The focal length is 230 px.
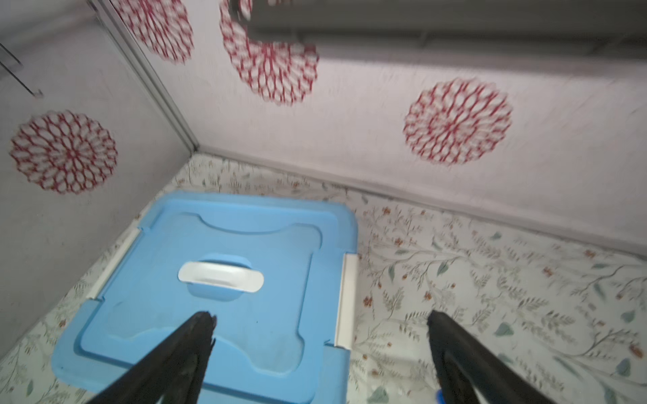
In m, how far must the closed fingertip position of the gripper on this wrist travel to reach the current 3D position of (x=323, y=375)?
0.160

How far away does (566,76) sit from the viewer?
309 millimetres

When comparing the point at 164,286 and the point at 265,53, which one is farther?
the point at 265,53

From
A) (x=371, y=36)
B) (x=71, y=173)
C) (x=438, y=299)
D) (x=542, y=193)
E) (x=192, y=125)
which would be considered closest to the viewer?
(x=371, y=36)

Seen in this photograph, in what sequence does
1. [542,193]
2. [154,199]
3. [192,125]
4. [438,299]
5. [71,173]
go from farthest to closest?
1. [192,125]
2. [154,199]
3. [71,173]
4. [542,193]
5. [438,299]

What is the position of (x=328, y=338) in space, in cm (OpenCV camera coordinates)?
(0.7, 13.6, 23.2)

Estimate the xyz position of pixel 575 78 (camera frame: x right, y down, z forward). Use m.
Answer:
(0.346, -0.151, 0.308)

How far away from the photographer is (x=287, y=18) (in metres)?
0.290

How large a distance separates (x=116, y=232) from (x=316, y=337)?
26.95 inches

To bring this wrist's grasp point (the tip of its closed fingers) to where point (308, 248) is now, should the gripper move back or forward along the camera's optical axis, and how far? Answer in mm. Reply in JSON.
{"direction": "forward", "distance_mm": 197}

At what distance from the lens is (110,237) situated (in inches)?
24.12

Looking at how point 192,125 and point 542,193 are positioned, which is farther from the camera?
point 192,125

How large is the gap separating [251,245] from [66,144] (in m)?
0.535

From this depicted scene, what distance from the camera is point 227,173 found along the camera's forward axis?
657 mm

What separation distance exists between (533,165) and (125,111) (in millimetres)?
928

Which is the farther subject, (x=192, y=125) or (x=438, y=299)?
(x=192, y=125)

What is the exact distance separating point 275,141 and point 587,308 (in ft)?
2.279

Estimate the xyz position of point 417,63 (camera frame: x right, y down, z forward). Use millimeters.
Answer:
(156, -202, 366)

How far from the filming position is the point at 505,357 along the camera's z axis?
0.346m

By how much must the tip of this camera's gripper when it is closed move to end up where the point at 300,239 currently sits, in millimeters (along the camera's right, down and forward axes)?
(-26, 2, 206)

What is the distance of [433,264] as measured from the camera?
0.440m

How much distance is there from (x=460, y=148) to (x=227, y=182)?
57.0 centimetres

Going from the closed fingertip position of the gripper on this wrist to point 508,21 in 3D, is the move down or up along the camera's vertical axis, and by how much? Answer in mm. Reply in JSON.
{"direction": "up", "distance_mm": 209}

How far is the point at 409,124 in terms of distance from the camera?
1.465ft

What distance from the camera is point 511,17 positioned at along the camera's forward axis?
0.717 ft

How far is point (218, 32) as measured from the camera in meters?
0.452

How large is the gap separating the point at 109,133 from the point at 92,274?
0.318m
